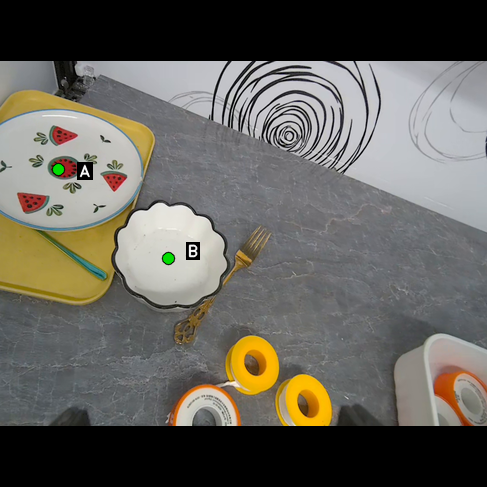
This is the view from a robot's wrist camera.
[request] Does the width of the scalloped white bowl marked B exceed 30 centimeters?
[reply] No
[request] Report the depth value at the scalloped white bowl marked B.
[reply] The camera is 38.0 centimeters from the scalloped white bowl marked B.
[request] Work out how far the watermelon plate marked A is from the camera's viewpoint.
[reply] The watermelon plate marked A sits about 39.9 centimeters away.
